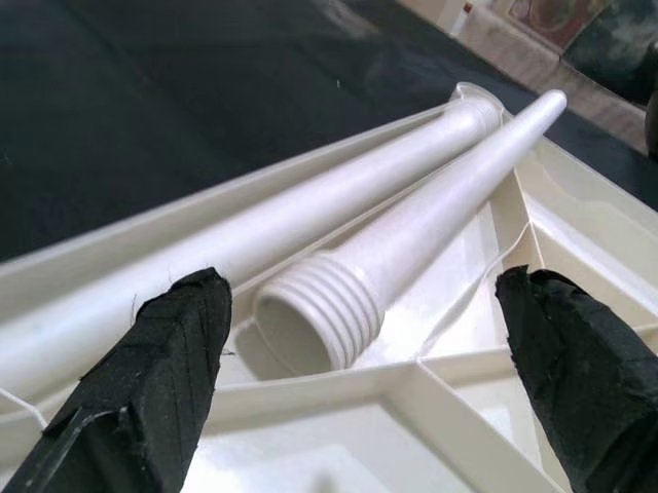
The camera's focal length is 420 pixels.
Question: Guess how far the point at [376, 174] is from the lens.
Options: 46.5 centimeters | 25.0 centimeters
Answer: 25.0 centimeters

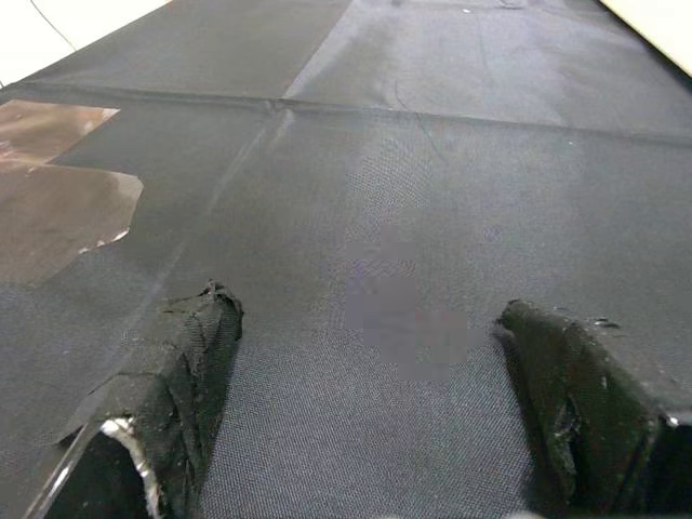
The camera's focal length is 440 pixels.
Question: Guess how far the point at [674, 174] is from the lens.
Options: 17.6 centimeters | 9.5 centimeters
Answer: 17.6 centimeters

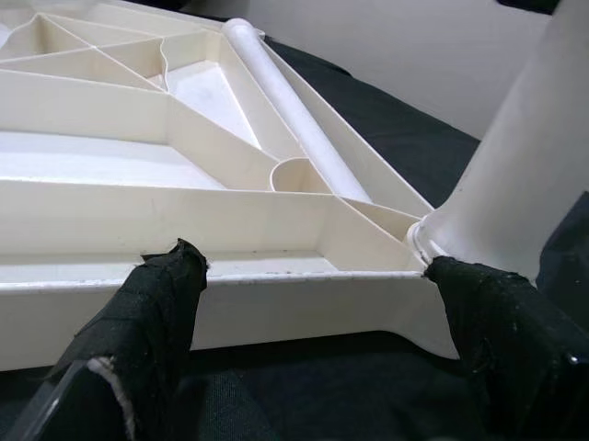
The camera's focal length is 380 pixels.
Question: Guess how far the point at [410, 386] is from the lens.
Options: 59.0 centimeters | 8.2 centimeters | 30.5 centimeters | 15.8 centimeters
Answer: 15.8 centimeters

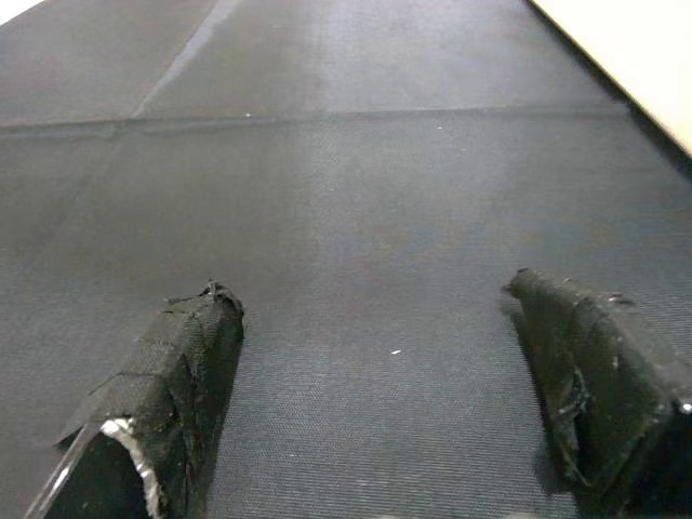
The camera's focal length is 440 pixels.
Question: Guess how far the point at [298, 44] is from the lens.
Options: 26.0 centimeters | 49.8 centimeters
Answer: 26.0 centimeters

